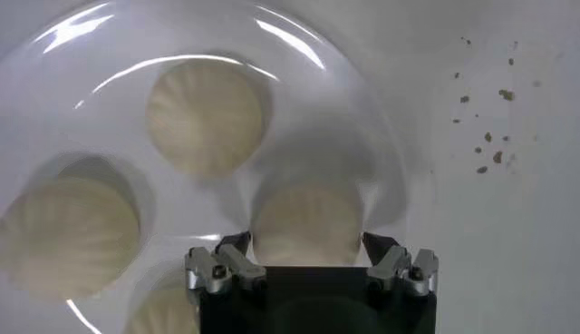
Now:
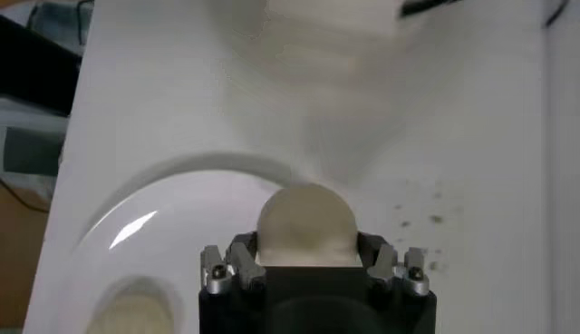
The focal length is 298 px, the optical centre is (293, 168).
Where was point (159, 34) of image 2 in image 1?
out of view
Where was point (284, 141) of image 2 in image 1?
out of view
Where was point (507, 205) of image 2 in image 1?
out of view
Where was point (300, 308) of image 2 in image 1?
on the gripper
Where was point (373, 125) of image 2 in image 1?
out of view
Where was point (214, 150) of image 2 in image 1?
out of view
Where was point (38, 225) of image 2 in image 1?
hidden
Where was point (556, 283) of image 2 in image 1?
out of view
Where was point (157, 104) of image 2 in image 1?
out of view
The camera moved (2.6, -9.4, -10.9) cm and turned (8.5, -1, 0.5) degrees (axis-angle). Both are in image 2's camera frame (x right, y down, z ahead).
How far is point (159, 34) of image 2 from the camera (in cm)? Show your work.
Match in image 1: out of view, so can't triangulate
Depth by eye ≈ 37.1 cm
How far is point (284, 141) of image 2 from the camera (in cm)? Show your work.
Match in image 1: out of view, so can't triangulate
Depth by eye ≈ 37.0 cm
